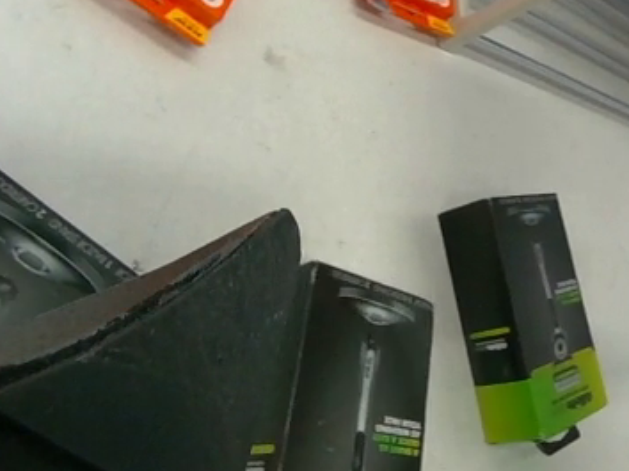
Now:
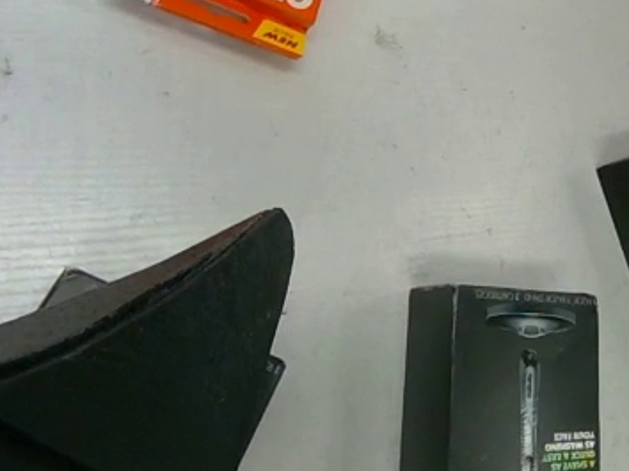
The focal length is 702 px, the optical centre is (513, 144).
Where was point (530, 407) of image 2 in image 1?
[367, 387]
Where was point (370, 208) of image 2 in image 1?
[237, 196]
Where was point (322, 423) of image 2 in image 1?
hidden
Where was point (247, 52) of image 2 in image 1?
[151, 34]
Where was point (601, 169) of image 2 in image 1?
[442, 215]
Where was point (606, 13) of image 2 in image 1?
[459, 91]
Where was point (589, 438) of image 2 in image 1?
[415, 427]
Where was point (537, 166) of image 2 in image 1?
[388, 199]
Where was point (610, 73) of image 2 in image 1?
[457, 139]
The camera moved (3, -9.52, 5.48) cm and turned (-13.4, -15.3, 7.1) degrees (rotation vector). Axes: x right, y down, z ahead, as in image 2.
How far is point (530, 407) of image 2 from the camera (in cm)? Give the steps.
Same point in image 1: (367, 387)
Lens distortion: small
With the camera's turn undone = (367, 387) rotated by (13.4, 15.3, -7.1) degrees = (579, 215)
Disparity in y = 215 - 407 = -192 px
Pixels from centre = 215 - 144 = 71 px
Depth = (focal length × move down - pixels from centre × move ahead) / disparity = (702 × (-9.52) - 71 × 5.48) / (-192) = (-6683.04 - 389.08) / (-192) = -7072.12 / (-192) = 36.8 cm
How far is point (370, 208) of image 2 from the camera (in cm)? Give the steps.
Same point in image 1: (237, 196)
Lens distortion: small
With the camera's turn undone = (237, 196) rotated by (13.4, 15.3, -7.1) degrees = (435, 53)
Disparity in y = 53 - 208 = -155 px
Pixels from centre = 53 - 144 = -91 px
Depth = (focal length × move down - pixels from centre × move ahead) / disparity = (702 × (-9.52) - (-91) × 5.48) / (-155) = (-6683.04 - (-498.68)) / (-155) = -6184.36 / (-155) = 39.9 cm
